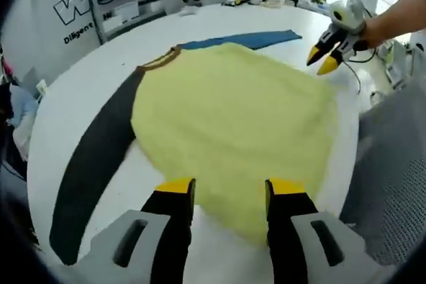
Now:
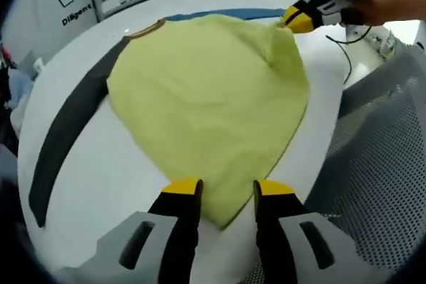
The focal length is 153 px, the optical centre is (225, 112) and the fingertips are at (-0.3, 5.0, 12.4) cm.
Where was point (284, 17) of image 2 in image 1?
[308, 56]
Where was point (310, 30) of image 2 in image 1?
[335, 68]
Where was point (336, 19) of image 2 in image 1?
[351, 53]
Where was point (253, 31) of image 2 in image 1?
[275, 63]
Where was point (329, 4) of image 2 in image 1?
[344, 44]
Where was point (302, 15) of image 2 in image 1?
[328, 57]
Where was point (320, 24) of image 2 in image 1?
[341, 61]
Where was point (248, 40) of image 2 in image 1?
[271, 74]
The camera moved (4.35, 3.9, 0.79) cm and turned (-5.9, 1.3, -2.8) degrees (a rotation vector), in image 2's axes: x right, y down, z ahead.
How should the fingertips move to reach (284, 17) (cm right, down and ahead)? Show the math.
In image 1: (308, 56)
Lens distortion: too large to triangulate
Depth by eye ~ 19.1 cm
Right of the camera ~ 9.2 cm
Down from the camera ~ -14.7 cm
From the fingertips = (right, down, depth) - fingertips = (9.2, -14.7, 19.1) - (-0.3, 5.0, 12.4) = (9.5, -19.7, 6.7) cm
Would the fingertips close on that exact spot? no
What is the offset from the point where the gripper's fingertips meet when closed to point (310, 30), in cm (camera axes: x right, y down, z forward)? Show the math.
In image 1: (335, 68)
Lens distortion: too large to triangulate
Depth by eye ~ 17.4 cm
Right of the camera ~ 12.4 cm
Down from the camera ~ -12.0 cm
From the fingertips = (right, down, depth) - fingertips = (12.4, -12.0, 17.4) - (-0.3, 5.0, 12.4) = (12.7, -17.0, 5.0) cm
Would the fingertips close on that exact spot? no
